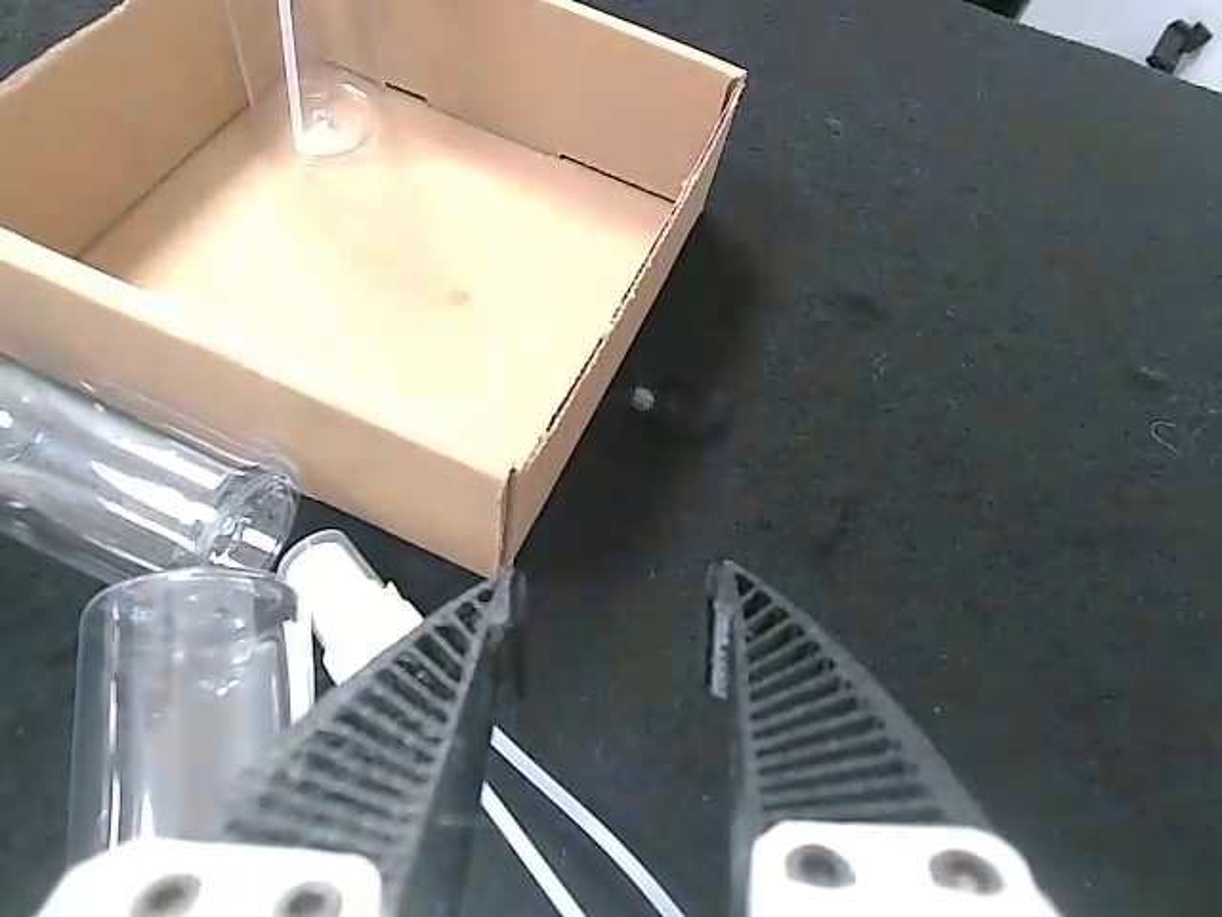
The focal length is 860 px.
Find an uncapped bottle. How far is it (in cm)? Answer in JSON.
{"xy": [113, 490], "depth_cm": 21.0}
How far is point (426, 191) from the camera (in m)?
0.302
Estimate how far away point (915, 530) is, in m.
0.260
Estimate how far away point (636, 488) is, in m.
0.254
